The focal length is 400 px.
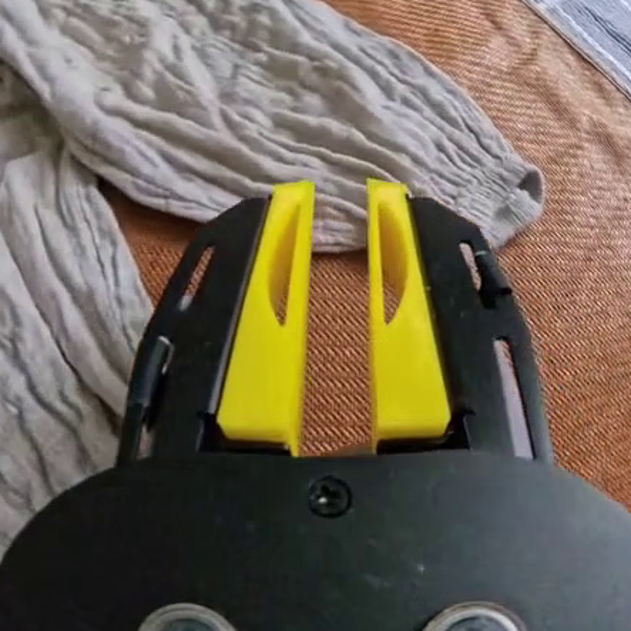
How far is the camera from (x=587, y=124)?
265 millimetres

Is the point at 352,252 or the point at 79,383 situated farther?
the point at 352,252

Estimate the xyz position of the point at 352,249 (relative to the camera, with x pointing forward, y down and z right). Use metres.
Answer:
(0.232, -0.038, 0.022)

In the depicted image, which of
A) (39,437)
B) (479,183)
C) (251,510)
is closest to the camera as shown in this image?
(251,510)

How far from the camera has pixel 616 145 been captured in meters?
0.265

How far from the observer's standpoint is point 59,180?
0.681 ft

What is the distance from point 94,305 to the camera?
198mm

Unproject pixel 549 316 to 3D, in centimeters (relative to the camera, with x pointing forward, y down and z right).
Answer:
(23.7, 0.8, 15.1)

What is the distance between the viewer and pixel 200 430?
0.223ft

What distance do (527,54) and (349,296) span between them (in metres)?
0.283

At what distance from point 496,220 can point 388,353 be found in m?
0.206

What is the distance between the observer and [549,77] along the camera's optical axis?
10.59 inches

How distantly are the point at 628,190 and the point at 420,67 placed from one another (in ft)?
0.685

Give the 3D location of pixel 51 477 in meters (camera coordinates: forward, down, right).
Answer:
(0.183, 0.093, -0.135)

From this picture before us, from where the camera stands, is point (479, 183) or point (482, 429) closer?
point (482, 429)

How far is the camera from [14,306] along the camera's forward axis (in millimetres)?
186

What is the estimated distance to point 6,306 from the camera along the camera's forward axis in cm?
18.4

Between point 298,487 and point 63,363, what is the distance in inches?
7.09

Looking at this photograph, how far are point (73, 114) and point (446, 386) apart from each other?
9.95 inches

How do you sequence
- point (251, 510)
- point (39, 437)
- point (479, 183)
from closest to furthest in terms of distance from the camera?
point (251, 510) < point (39, 437) < point (479, 183)

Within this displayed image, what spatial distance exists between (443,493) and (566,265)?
0.252 meters

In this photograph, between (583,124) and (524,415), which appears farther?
(583,124)

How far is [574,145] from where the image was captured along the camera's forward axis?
0.261 m
